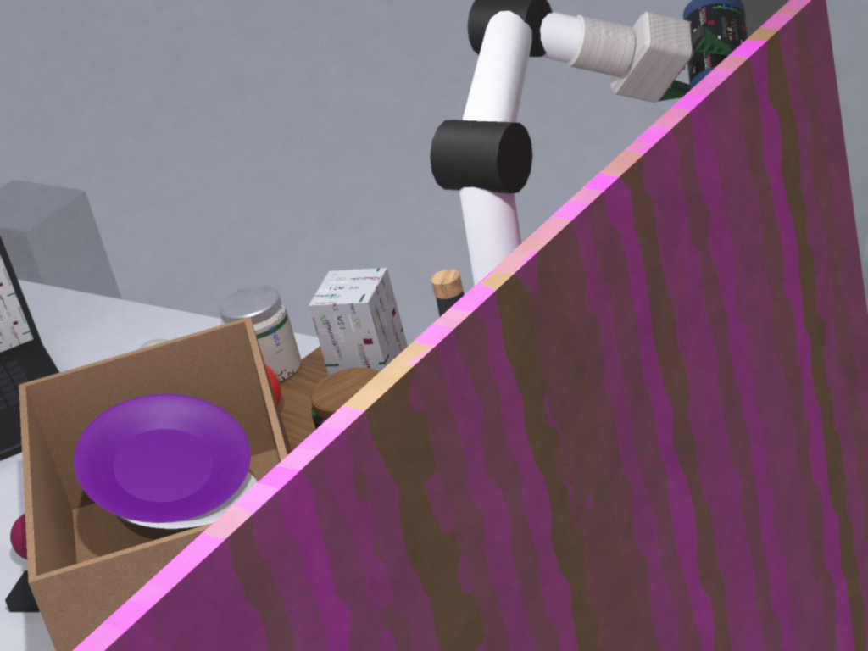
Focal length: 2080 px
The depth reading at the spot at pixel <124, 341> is 8.7 feet.
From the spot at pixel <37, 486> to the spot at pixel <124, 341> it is 1.8 feet.
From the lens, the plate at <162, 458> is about 7.2 feet away.
